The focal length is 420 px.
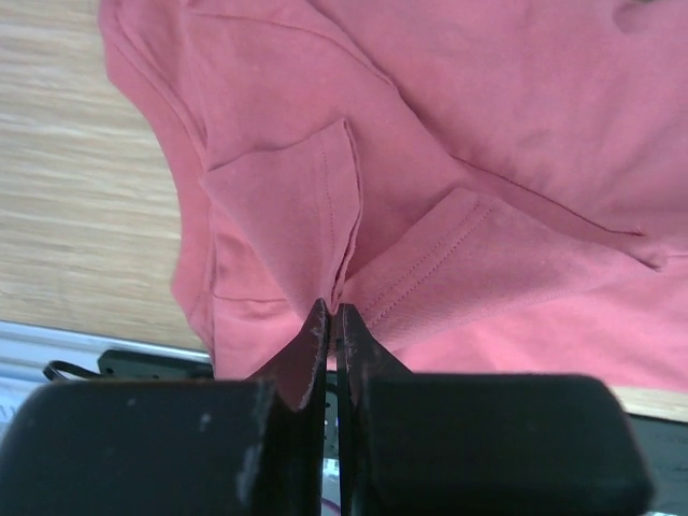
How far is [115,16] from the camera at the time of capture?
22.0 cm

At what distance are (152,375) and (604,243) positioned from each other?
13.39 inches

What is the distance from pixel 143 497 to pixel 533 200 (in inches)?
9.79

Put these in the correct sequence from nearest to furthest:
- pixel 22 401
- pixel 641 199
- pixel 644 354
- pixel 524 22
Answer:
pixel 524 22, pixel 641 199, pixel 644 354, pixel 22 401

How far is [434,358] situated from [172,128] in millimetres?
230

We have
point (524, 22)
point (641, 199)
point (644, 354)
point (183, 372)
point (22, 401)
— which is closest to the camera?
point (524, 22)

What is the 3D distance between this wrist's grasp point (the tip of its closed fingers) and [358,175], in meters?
0.099

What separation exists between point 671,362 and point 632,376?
2.6cm

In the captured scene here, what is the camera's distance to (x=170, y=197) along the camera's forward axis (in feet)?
0.889

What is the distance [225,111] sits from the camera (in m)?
0.229

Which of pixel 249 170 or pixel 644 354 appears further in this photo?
pixel 644 354

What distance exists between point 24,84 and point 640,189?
1.178 feet

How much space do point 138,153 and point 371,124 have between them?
0.146 m

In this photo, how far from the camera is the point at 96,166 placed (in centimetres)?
26.5

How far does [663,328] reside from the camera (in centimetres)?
27.6

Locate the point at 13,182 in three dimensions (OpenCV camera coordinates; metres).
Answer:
(-0.220, -0.052, 0.277)

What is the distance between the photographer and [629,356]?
291 millimetres

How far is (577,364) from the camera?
299mm

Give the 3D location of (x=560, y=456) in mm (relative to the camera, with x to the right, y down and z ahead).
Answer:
(16, 14, 31)

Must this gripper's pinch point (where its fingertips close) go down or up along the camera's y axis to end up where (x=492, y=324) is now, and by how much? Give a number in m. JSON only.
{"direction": "down", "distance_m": 0.025}

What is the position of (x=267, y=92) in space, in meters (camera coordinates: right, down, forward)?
(-0.042, -0.089, 0.225)

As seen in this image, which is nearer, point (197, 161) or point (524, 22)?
point (524, 22)

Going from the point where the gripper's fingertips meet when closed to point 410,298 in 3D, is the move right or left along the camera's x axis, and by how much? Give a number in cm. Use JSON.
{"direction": "right", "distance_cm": 3.3}

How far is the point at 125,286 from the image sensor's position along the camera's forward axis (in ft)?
1.023

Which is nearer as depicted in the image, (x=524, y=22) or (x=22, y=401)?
(x=524, y=22)

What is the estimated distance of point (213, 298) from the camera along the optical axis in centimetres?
29.4

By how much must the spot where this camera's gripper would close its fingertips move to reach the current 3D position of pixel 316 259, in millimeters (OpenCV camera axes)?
(-10, -19, 53)
